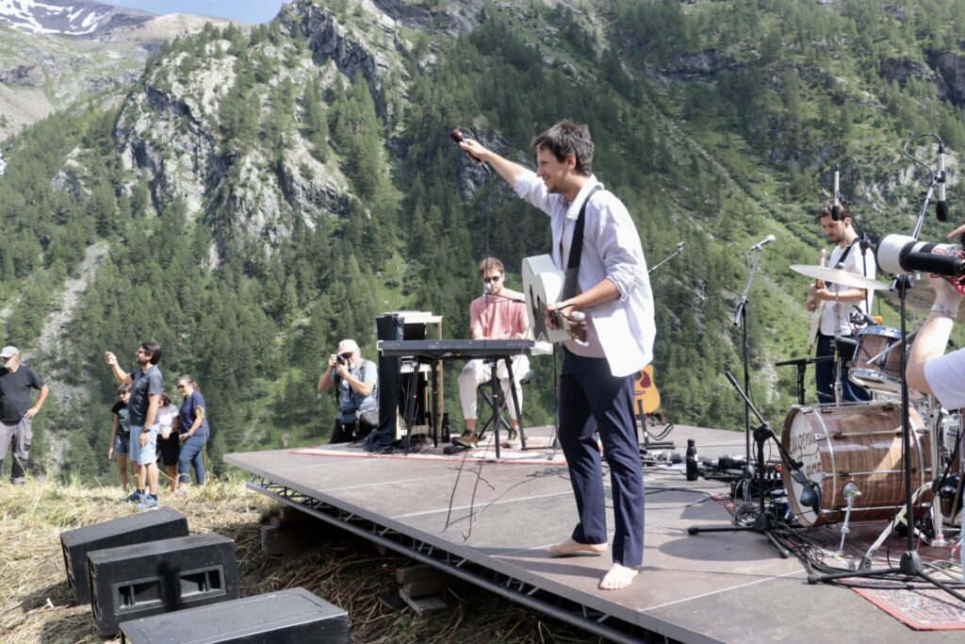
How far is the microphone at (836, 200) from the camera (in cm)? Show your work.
Opposite edges: (836, 168), (836, 221)
True span parallel to the image plane: about 30.5 cm
Span in the image = 221 - 168 = 53 px
Focal length: about 870 px
Depth = focal length * true span / span in the image = 870 * 30.5 / 53 = 500.7 cm
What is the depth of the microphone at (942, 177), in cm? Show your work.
Opposite edges: (940, 140), (940, 221)
True span parallel to the image plane: about 33.0 cm
Span in the image = 221 - 140 = 81 px
Depth = focal length * true span / span in the image = 870 * 33.0 / 81 = 354.4 cm
